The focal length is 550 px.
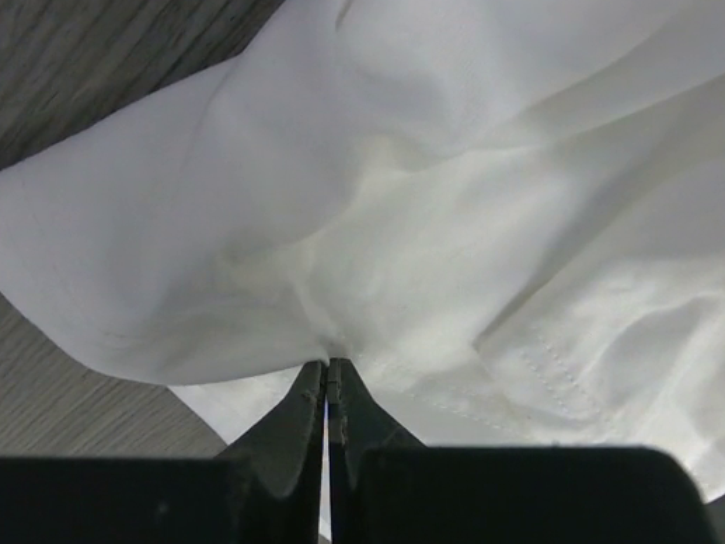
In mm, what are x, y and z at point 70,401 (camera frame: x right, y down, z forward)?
(-81, 36, 148)

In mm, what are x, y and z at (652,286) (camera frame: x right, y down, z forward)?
(66, 3, 126)

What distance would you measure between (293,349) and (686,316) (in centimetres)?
9.4

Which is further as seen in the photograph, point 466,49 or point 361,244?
point 361,244

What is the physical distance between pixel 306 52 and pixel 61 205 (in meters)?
0.054

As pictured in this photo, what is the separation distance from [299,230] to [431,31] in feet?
0.142

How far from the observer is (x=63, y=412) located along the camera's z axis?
0.151 metres

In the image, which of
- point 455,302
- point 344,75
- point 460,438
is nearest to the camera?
point 344,75

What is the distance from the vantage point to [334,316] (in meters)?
0.138

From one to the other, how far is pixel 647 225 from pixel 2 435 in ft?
0.584

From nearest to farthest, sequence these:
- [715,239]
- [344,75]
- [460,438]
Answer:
[344,75] < [715,239] < [460,438]

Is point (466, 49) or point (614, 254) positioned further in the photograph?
point (614, 254)

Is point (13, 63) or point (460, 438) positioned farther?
point (460, 438)

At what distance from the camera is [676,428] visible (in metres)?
0.184

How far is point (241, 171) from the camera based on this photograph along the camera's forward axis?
0.321ft

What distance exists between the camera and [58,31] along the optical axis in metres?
0.091

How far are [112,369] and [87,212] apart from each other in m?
0.037

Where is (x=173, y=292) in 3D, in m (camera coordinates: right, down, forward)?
(-0.039, 0.004, 0.111)

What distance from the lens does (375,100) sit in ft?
0.295

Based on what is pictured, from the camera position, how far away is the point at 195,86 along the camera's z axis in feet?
0.318

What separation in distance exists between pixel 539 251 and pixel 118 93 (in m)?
0.098

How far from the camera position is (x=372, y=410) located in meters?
0.102

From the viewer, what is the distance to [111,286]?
108 mm
